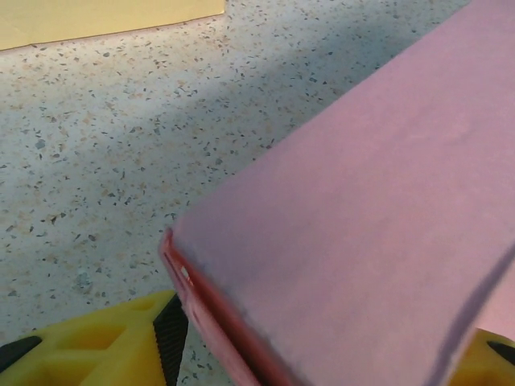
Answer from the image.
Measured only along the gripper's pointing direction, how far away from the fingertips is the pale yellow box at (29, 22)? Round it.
Around 0.11 m
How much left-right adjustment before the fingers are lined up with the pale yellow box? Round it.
0.12 m left
